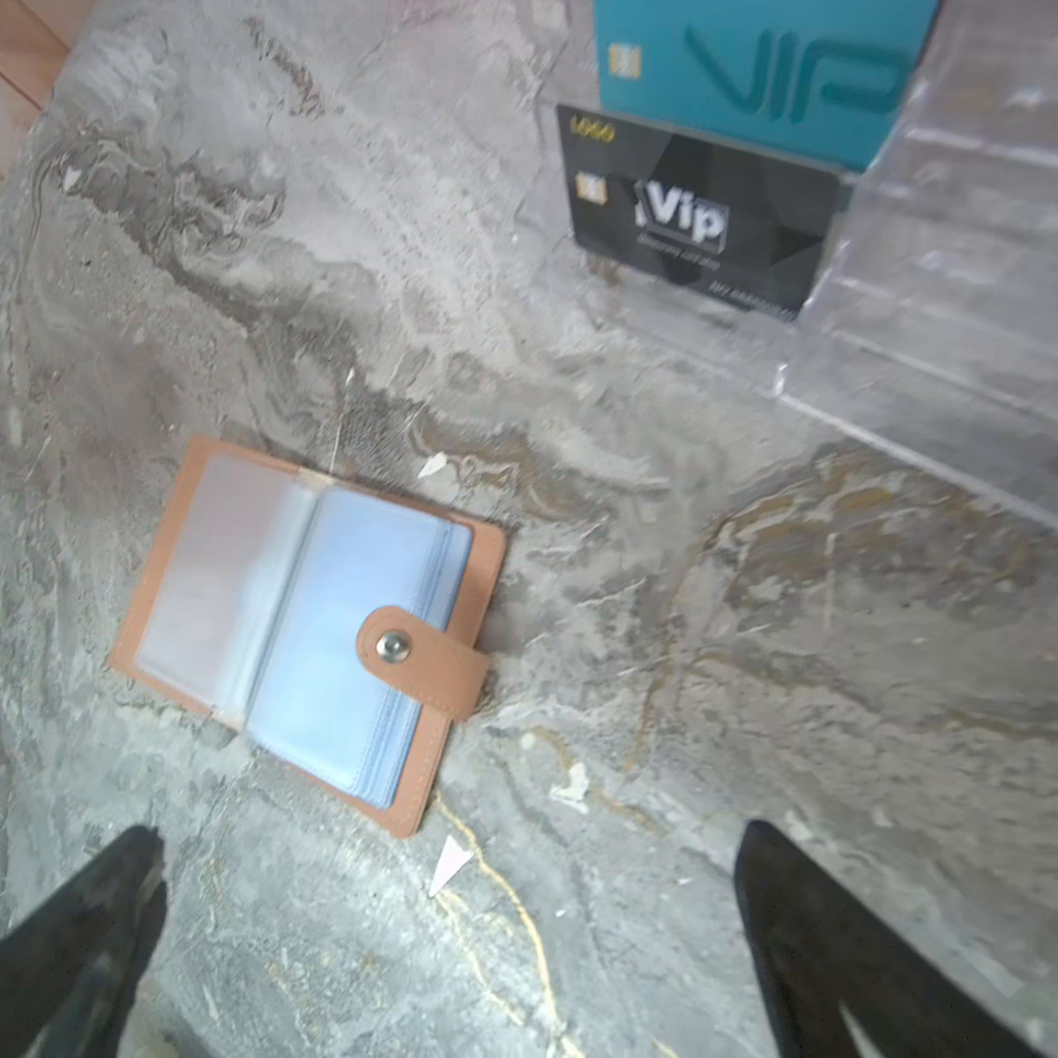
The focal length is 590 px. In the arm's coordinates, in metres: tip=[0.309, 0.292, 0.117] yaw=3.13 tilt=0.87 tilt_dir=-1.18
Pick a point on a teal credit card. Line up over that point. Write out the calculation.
Teal credit card: at (789, 75)
Spot straight below the gripper: (594, 798)
Error right in the image ≈ 0.075 m
Error up in the image ≈ 0.168 m
Image right, in the arm's axes = (cos(yaw), sin(yaw)) = (cos(3.13), sin(3.13)) = (-1.000, 0.012)
Image up, in the arm's axes = (-sin(yaw), cos(yaw)) = (-0.012, -1.000)
Move = error right × image right + error up × image up = 0.075 × (-1.000, 0.012) + 0.168 × (-0.012, -1.000) = (-0.077, -0.167) m
Goal = tip + move = (0.309, 0.292) + (-0.077, -0.167) = (0.232, 0.125) m
Length of the move = √((-0.077)² + (-0.167)²) = 0.184 m
Already lined up (within 0.02 m)? 0.184 ≥ 0.02, so no
